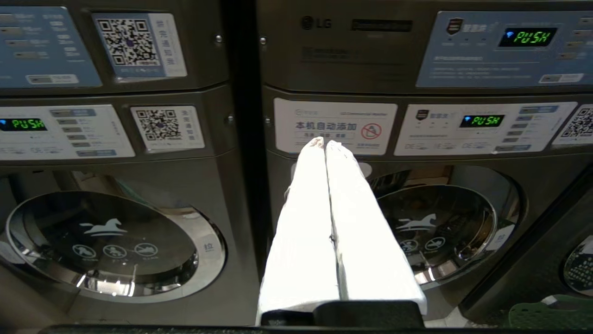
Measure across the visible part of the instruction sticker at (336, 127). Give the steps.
Physical size ≈ 19.5 cm
Endpoints: (275, 125), (390, 130)
Apparent size = sqrt((390 - 275)^2 + (130 - 125)^2) = 115 px
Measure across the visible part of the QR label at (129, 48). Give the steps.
Physical size ≈ 6.2 cm
Endpoints: (129, 19), (129, 65)
Apparent size = 65 - 19 = 46 px
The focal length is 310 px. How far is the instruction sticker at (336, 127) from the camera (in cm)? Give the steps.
Distance = focal length * physical size / apparent size = 310 * 19.5 / 115 = 52.6 cm
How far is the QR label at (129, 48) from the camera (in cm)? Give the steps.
Distance = focal length * physical size / apparent size = 310 * 6.2 / 46 = 41.8 cm
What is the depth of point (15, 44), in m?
0.39
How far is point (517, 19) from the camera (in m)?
0.39
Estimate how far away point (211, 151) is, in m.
0.56
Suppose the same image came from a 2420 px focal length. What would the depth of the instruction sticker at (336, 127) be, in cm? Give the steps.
Distance = focal length * physical size / apparent size = 2420 * 19.5 / 115 = 410.3 cm
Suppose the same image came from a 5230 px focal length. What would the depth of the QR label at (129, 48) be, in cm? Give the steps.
Distance = focal length * physical size / apparent size = 5230 * 6.2 / 46 = 704.9 cm
